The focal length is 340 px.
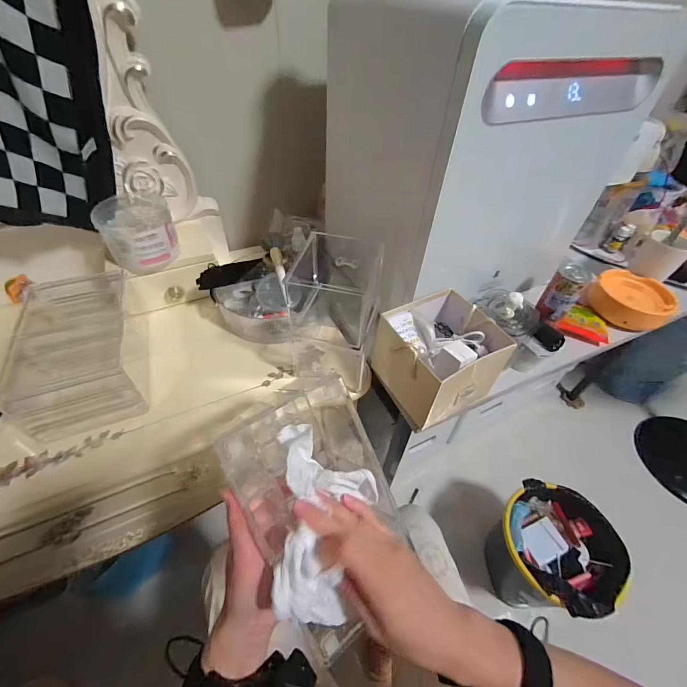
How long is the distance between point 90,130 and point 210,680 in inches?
26.69

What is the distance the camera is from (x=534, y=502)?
2.966ft

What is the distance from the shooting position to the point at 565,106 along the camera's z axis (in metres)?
0.391

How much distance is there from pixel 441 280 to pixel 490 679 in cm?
52.5

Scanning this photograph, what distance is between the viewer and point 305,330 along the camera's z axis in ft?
2.014

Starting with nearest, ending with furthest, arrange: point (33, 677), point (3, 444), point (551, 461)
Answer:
point (3, 444) < point (33, 677) < point (551, 461)

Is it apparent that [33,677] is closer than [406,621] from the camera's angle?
No

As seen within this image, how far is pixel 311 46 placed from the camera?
62.1cm

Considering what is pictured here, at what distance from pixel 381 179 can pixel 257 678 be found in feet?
1.880

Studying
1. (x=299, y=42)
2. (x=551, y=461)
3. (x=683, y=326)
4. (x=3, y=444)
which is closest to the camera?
(x=3, y=444)

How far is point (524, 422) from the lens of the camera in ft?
4.866

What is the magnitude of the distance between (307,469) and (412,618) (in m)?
0.136

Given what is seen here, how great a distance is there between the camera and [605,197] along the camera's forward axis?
2.487 ft

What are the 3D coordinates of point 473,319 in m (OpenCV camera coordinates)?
(0.192, -0.035, 0.504)

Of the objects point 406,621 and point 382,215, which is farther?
point 382,215

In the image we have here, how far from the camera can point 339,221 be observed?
1.937ft

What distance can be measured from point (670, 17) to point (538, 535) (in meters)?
0.966

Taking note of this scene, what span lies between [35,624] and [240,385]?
84.2 centimetres

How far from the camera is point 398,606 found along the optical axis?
0.260 meters

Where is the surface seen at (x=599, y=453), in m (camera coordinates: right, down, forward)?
(1.016, 0.435, 1.349)

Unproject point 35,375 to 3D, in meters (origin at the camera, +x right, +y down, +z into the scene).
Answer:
(-0.475, 0.049, 0.525)

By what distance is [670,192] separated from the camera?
2.799 ft

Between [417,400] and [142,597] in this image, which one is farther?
[142,597]
